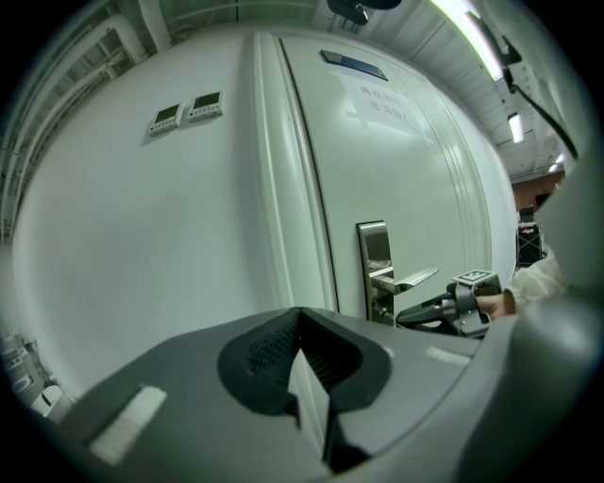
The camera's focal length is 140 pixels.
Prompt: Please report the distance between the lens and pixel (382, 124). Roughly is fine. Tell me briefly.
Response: Roughly 29 cm.

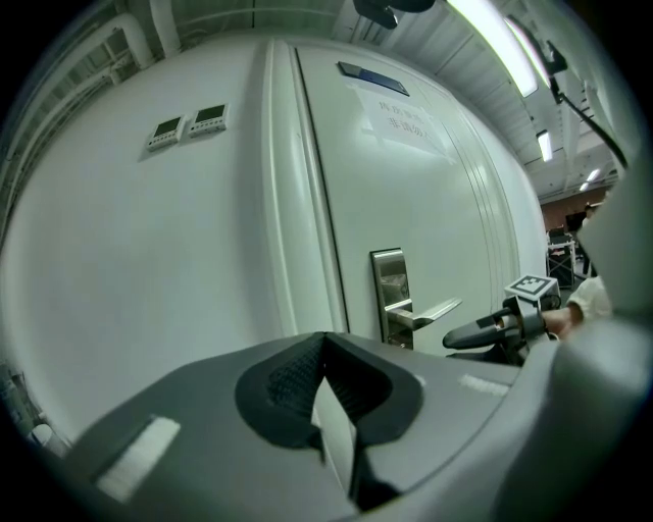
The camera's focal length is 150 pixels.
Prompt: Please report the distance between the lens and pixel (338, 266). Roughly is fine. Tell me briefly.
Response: Roughly 25 cm.

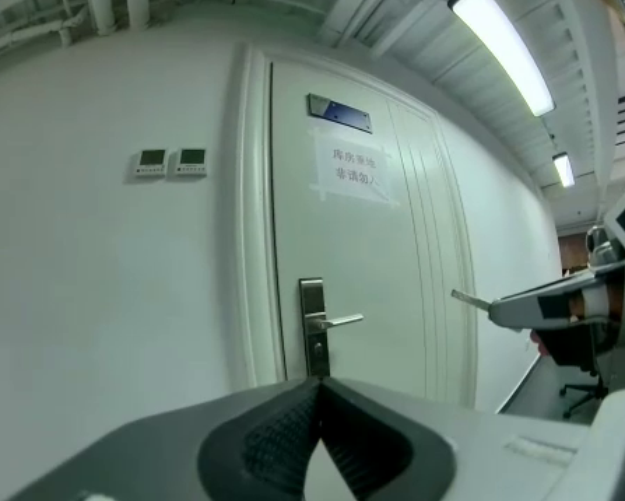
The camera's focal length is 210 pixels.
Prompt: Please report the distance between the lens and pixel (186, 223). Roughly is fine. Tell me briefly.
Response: Roughly 49 cm.

